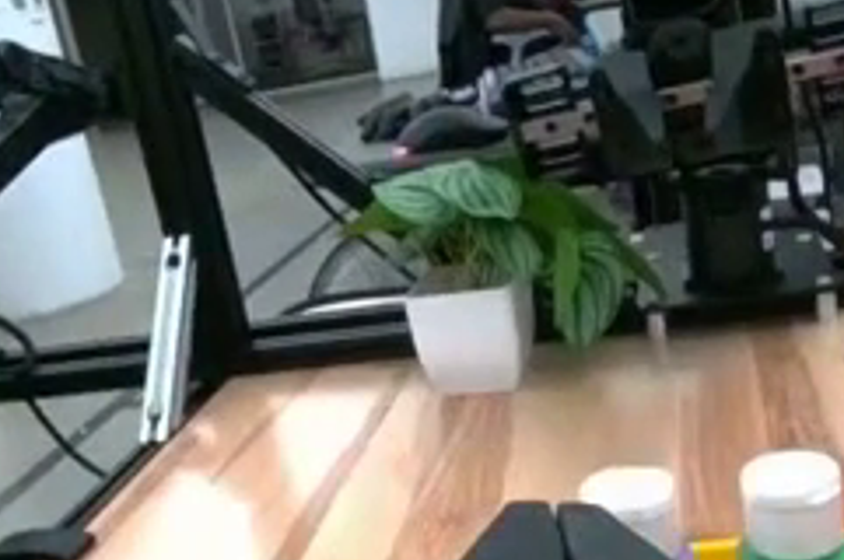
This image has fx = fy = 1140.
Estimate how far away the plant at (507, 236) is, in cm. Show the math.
Actual span ≈ 15.5 cm
Opposite edges: (390, 179), (626, 294)
Span in pixels = √((626 − 390)² + (294 − 179)²) = 263 px
Distance = focal length × actual span / span in pixels = 1140 × 15.5 / 263 = 67.2 cm
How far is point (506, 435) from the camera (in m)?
0.64
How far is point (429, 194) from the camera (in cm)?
66.7
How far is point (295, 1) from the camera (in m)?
4.58
